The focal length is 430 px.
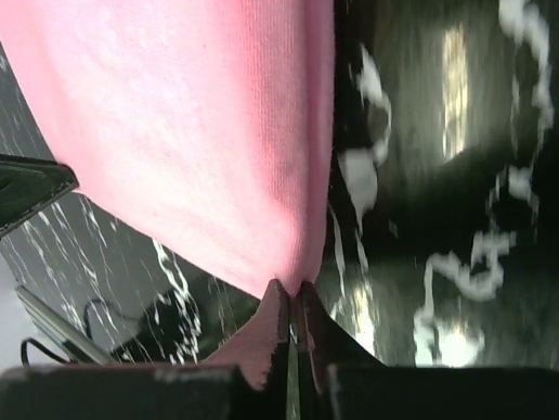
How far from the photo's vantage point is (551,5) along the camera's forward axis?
8.0 centimetres

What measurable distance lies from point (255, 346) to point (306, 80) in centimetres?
6.8

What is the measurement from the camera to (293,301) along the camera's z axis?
124 millimetres

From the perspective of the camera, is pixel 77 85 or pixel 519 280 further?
pixel 77 85

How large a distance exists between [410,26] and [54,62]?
0.19 meters

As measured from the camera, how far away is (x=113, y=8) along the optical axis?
0.16m

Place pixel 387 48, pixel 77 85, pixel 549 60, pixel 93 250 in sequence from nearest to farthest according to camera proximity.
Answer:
pixel 549 60 < pixel 387 48 < pixel 77 85 < pixel 93 250

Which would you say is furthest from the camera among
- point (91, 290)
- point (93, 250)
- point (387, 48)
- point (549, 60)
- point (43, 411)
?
point (91, 290)

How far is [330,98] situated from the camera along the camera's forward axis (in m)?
0.12

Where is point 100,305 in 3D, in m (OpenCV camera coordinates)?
(-0.170, 0.091, 0.404)

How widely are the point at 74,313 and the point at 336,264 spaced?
45.0cm

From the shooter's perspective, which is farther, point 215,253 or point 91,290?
point 91,290

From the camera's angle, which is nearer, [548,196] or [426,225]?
[548,196]

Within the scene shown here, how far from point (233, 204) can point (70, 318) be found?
472mm

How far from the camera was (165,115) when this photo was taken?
6.34 inches

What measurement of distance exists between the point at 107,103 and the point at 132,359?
0.989 ft

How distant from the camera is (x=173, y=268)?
0.826ft

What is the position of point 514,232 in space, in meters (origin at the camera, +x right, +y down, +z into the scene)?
(0.059, 0.006, 0.103)

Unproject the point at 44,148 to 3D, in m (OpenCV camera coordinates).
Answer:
(-0.169, -0.044, 0.315)

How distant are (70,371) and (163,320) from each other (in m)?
0.29

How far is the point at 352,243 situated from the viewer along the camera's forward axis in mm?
143

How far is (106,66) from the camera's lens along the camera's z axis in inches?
7.04

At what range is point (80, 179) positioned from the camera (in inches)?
10.68
